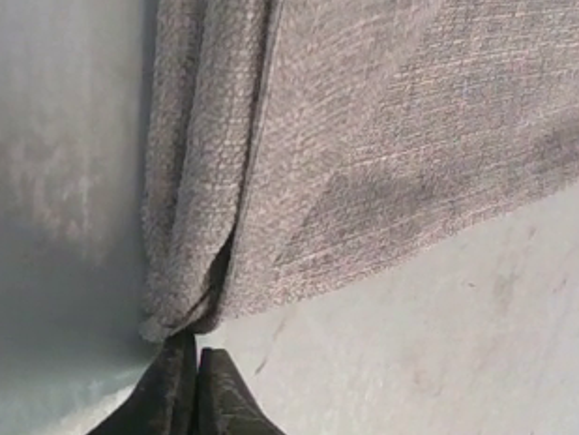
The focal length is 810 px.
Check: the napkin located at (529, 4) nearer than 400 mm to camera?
yes

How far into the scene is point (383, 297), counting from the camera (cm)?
19.6

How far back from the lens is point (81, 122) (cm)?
11.6

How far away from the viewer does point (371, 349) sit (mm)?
202

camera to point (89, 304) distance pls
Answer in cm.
13.1

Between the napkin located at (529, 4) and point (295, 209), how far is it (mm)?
76

